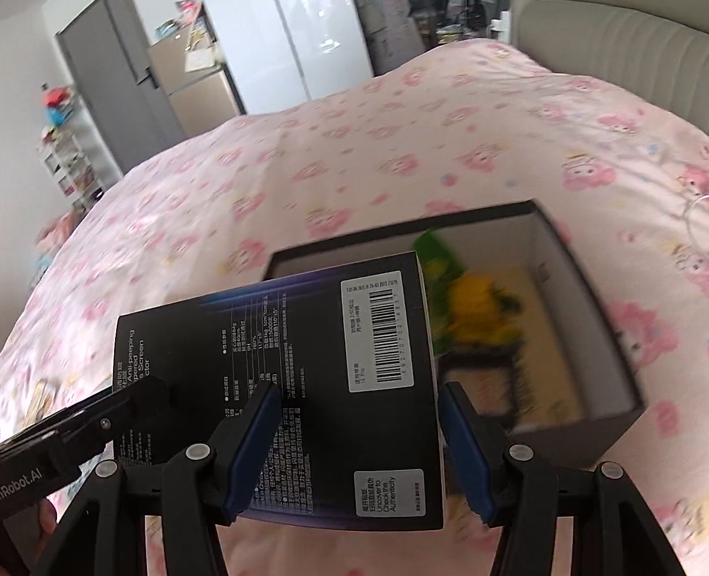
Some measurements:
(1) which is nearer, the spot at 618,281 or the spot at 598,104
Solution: The spot at 618,281
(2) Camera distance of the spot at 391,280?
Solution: 12.4 centimetres
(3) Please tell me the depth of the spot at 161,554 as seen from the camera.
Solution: 21.6 centimetres
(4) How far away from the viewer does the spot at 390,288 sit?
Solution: 12.3 centimetres
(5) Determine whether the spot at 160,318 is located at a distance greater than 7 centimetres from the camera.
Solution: Yep
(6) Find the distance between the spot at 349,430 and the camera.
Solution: 10.9 centimetres
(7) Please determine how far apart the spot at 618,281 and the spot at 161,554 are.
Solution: 55.8 centimetres
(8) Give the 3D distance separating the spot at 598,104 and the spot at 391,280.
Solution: 70.7 centimetres
